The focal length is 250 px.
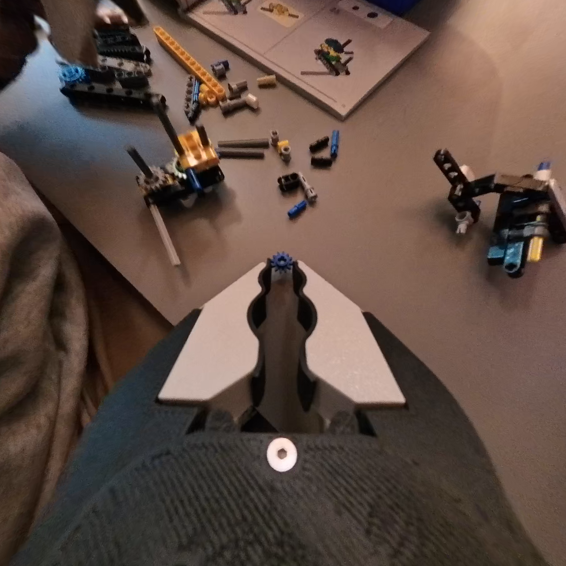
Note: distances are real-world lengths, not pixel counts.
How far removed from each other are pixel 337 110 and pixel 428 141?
0.08 m

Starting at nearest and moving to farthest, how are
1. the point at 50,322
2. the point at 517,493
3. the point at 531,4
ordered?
1. the point at 517,493
2. the point at 50,322
3. the point at 531,4

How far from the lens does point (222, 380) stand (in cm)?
6.8

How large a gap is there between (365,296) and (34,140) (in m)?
0.28

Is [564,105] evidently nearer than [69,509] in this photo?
No

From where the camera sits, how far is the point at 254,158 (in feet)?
0.63

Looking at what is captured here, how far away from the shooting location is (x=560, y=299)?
156 mm

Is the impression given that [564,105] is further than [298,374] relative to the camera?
Yes

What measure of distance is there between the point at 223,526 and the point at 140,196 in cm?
19.8

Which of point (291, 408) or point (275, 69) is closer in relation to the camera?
point (291, 408)

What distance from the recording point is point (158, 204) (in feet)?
0.54

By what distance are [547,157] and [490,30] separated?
5.71 inches

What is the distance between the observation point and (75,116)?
20.3 cm

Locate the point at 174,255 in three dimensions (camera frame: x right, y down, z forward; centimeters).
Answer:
(-6.8, -1.7, 15.4)

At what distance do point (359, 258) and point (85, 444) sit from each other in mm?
156

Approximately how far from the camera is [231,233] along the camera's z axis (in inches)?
6.78

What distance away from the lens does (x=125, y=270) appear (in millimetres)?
165

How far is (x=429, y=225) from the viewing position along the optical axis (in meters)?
0.17

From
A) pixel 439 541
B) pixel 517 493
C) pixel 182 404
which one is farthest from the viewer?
pixel 517 493

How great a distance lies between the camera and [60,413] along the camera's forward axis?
0.16m

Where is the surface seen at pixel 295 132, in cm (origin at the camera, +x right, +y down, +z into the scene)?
(1.0, -12.0, 19.8)

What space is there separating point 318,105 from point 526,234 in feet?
0.57

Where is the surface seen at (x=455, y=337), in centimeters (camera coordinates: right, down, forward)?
(10.6, 3.3, 15.1)
